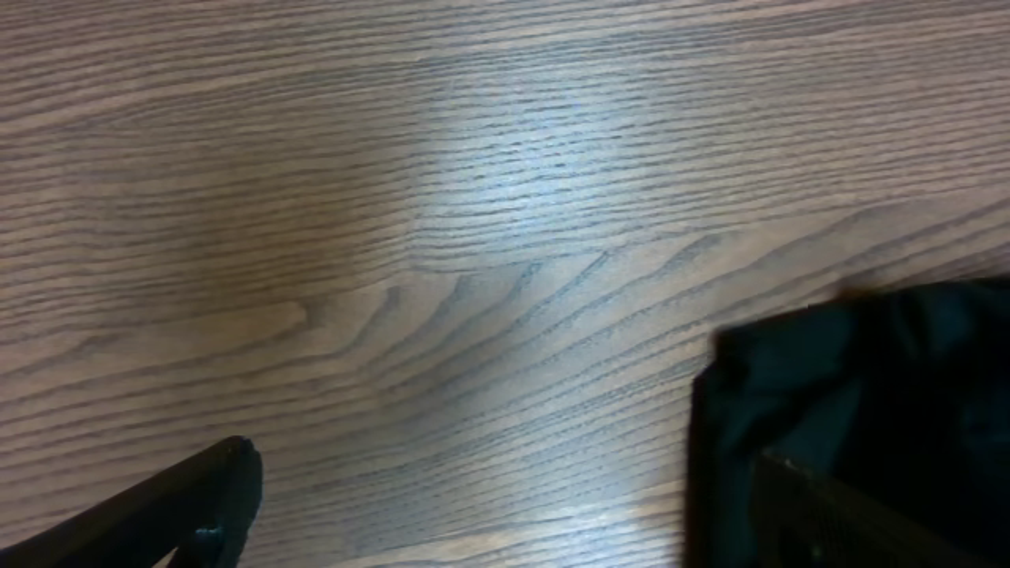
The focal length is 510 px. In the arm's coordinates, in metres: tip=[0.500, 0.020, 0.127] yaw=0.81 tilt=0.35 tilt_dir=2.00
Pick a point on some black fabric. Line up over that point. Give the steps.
Black fabric: at (860, 384)
Spot straight below the gripper: (463, 323)
Gap right in the image ≈ 0.194 m
Gap up in the image ≈ -0.032 m
Image right, in the arm's axes = (cos(yaw), sin(yaw)) = (cos(0.81), sin(0.81)) = (0.689, 0.724)
Image up, in the arm's axes = (-sin(yaw), cos(yaw)) = (-0.724, 0.689)
Move = gap right × image right + gap up × image up = 0.194 × (0.689, 0.724) + (-0.032) × (-0.724, 0.689) = (0.157, 0.118) m
Goal = tip + move = (0.500, 0.020) + (0.157, 0.118) = (0.657, 0.138) m
Distance to move = √(0.157² + 0.118²) = 0.196 m
Lined up already (within 0.02 m)? 0.196 ≥ 0.02, so no
